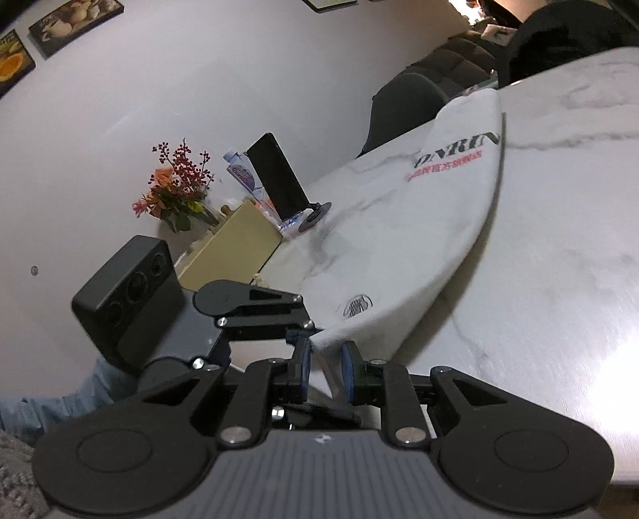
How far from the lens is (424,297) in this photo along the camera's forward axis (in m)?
0.184

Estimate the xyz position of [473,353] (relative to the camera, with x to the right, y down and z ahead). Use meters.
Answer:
(0.088, 0.044, 0.152)

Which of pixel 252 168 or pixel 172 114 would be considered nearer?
pixel 252 168

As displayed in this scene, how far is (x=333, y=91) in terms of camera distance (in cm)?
124.9

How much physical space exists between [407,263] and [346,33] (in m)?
1.815

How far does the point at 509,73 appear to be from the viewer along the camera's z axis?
523 millimetres

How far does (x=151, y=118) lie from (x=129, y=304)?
38.54 inches

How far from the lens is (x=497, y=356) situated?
139 mm

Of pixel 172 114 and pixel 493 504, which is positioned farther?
pixel 172 114

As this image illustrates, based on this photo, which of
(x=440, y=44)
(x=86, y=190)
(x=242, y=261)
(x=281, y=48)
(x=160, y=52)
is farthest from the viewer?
(x=440, y=44)

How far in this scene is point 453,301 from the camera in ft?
0.627

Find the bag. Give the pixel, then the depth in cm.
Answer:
(399, 240), 27.5 cm

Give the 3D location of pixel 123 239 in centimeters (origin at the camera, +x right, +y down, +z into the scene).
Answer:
(-61.7, -11.8, 76.7)

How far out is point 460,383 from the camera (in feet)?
0.269

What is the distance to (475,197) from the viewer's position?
22.9 cm

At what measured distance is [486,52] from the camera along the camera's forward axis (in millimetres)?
1815

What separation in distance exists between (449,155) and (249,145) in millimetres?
910

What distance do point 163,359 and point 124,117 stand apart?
1.012 meters
